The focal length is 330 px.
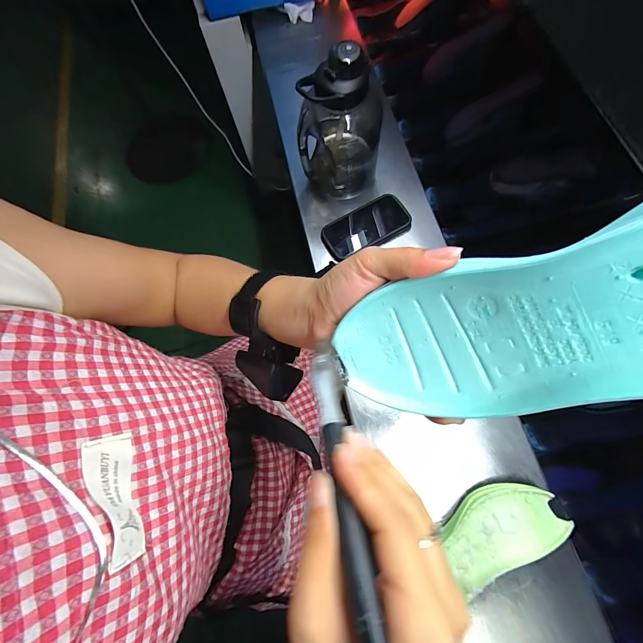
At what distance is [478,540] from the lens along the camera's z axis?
0.42m

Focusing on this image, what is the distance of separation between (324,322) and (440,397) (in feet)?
0.28

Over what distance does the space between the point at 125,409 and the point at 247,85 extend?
43.60 inches

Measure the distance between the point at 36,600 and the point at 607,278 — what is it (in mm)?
266

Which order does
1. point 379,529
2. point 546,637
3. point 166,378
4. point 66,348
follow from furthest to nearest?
point 546,637, point 166,378, point 66,348, point 379,529

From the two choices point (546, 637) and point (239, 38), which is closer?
point (546, 637)

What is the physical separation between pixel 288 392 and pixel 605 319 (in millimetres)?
206

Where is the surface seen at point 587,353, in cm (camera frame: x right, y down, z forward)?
(11.9, 1.4, 14.6)

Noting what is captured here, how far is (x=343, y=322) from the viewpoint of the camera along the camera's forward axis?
0.21m

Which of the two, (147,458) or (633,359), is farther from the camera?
(147,458)

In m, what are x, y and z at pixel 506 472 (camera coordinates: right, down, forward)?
(0.260, 0.212, 0.458)

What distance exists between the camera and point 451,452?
490 mm

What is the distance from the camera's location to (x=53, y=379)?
6.74 inches

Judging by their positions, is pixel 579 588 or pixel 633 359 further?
pixel 579 588

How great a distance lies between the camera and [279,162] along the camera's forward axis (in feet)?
4.10

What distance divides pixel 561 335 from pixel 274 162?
4.248ft

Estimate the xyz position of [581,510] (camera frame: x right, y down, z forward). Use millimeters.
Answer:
(377, 274, 473)

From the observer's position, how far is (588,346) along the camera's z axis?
0.14 m

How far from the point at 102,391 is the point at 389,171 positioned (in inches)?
25.38

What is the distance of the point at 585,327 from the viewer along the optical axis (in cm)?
14.4

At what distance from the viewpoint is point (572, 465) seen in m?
0.54

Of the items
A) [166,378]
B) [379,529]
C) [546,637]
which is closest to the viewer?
[379,529]

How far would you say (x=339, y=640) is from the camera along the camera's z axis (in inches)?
4.92
